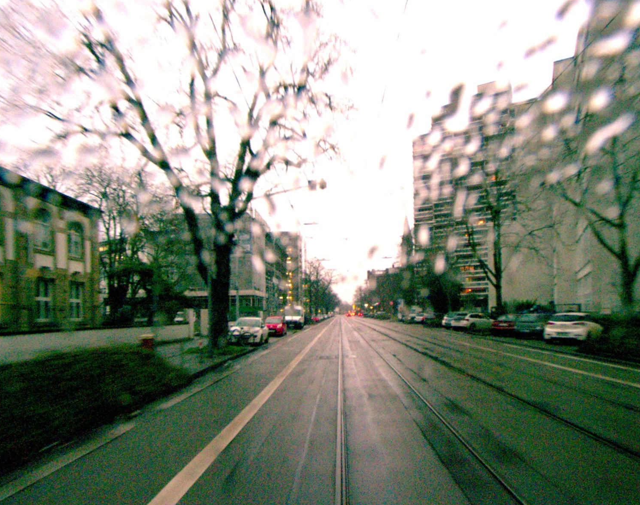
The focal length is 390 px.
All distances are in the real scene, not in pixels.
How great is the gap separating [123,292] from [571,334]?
2874 cm

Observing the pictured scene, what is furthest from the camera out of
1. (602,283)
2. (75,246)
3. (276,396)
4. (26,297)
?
(602,283)

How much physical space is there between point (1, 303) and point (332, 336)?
17.2 meters

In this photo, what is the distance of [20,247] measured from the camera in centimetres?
1912

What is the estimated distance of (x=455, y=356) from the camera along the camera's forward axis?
44.8 ft

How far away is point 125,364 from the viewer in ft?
27.0

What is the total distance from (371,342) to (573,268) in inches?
1058

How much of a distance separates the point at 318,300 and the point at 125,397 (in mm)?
72109

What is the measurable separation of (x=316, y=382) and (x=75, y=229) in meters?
20.6

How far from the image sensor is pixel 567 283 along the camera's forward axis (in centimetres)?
3639

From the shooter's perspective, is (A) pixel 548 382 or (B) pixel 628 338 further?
(B) pixel 628 338

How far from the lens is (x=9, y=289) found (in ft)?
59.9

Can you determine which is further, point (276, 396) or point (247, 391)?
point (247, 391)

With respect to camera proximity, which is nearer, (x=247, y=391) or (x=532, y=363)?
(x=247, y=391)

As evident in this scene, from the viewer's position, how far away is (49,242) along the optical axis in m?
21.4

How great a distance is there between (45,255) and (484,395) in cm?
2199

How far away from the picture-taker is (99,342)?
14.4 meters

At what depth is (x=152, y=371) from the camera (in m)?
8.78

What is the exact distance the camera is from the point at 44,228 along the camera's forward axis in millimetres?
21449

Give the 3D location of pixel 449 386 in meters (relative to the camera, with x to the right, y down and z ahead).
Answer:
(2.90, 2.97, 8.16)

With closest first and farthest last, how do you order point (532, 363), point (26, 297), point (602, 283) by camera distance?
point (532, 363)
point (26, 297)
point (602, 283)

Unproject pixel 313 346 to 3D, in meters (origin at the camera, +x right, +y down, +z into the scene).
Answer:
(-0.25, 4.68, 18.79)

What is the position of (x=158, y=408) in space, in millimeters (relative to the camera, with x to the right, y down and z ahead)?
(-3201, 3110, 7495)
